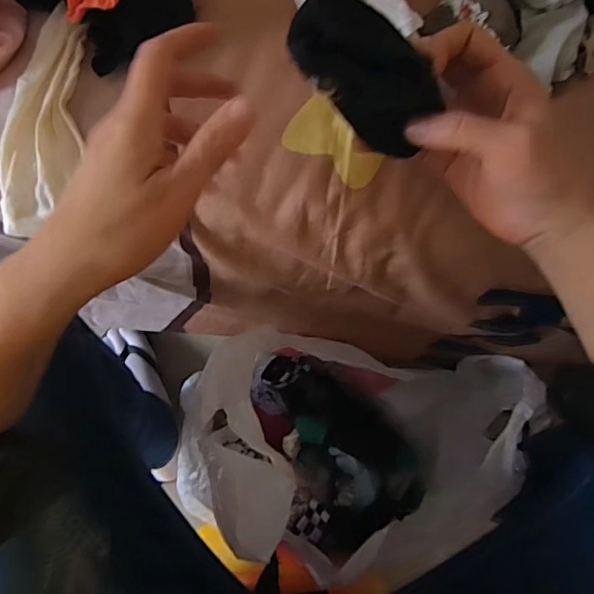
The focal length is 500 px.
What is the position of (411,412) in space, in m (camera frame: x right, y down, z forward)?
(0.139, 0.137, 0.663)

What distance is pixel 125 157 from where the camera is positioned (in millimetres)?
215

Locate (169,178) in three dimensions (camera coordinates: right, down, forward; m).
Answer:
(-0.060, -0.057, 0.221)

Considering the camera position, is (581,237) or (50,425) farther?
(50,425)

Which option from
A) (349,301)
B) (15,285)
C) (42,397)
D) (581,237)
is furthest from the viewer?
(349,301)

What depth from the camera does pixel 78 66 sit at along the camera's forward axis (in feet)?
1.095

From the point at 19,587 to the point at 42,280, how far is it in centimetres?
24.8

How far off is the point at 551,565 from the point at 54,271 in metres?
0.379

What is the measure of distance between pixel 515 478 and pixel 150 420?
1.221ft

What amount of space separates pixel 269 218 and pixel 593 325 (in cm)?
20.8

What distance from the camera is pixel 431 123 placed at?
0.862 feet

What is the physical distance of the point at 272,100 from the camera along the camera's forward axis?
352 mm

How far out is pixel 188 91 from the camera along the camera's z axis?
0.896ft

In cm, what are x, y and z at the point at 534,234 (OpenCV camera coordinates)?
(13.2, -3.9, 28.8)

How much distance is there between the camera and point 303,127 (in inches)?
13.78

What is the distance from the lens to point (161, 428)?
61.0 cm

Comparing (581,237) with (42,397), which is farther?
(42,397)

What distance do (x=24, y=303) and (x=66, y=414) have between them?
17.3 cm

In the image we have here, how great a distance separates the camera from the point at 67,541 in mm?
350

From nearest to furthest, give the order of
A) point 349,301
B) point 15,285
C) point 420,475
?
point 15,285, point 349,301, point 420,475

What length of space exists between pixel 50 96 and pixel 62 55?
0.036 metres

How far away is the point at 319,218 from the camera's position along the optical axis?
14.04 inches

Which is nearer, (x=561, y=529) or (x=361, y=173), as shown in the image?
(x=361, y=173)
